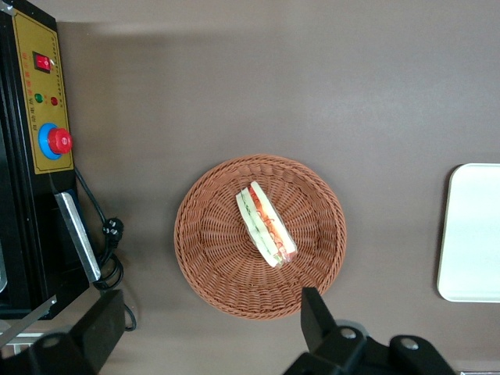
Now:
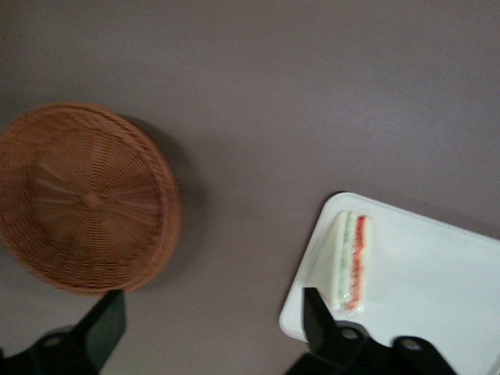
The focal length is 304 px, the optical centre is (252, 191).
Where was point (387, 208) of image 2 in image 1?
out of view
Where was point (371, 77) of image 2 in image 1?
[459, 70]
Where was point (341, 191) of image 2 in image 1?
[461, 164]
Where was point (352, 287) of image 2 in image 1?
out of view
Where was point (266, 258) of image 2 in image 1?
[411, 241]
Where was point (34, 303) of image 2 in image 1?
[218, 344]
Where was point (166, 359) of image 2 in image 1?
hidden
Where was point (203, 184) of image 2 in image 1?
[345, 194]
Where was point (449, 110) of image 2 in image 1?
out of view
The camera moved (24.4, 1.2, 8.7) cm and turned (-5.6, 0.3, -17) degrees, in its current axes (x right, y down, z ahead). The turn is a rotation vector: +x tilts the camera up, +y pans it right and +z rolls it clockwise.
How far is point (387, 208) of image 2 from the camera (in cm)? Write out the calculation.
Match in image 1: out of view, so can't triangulate
Estimated depth ≈ 45.5 cm
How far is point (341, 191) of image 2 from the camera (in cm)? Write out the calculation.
Match in image 1: (461, 164)
Lens distortion: small
Without the rotation = (461, 164) rotated by (5.6, -0.3, 17) degrees = (463, 197)
Shift in x = 463 - 341 = 122 px
Pixels from centre = 463 - 252 = 211 px
Depth = (focal length · move right - pixels from centre · move ahead) / shift = (304 · 24.4 - 211 · 8.7) / 122 = (7417.6 - 1835.7) / 122 = 5581.9 / 122 = 45.8 cm
